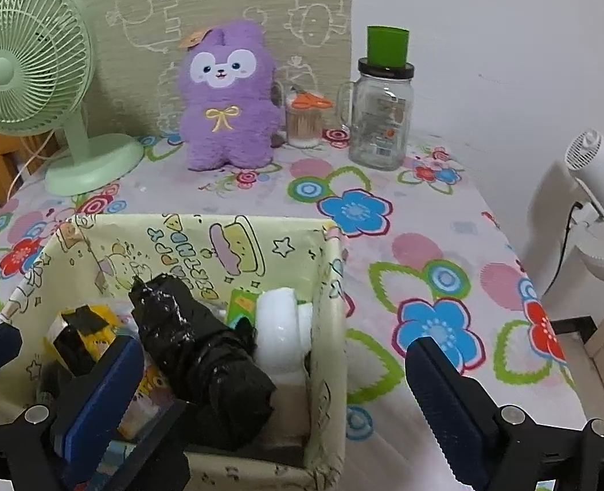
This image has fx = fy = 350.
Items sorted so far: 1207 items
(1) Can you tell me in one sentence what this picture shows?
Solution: A robot gripper is over a table with a floral cloth, where a patterned bin of assorted items sits in front of a green fan, a purple plush toy and a glass jar.
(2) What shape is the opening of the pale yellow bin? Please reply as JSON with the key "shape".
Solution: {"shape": "rectangular"}
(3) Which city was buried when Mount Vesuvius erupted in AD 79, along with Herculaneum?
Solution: Pompeii was buried in that eruption.
(4) Tell me the distance between the camera and pixel [121, 193]. In centimeters, please. Round it.
Solution: About 42 cm
(5) What's the camera's distance to the white foam roll at [279, 316]? In centimeters, please. Round it.
Solution: About 21 cm
(6) Pixel [116, 304] or pixel [311, 347], farther from camera?
Solution: Pixel [116, 304]
(7) depth check: pixel [425, 257] vs pixel [103, 150], which is farther
Solution: Pixel [103, 150]
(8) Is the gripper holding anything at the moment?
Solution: No, nothing can be seen held between its open fingers.
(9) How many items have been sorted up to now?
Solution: 1207 items
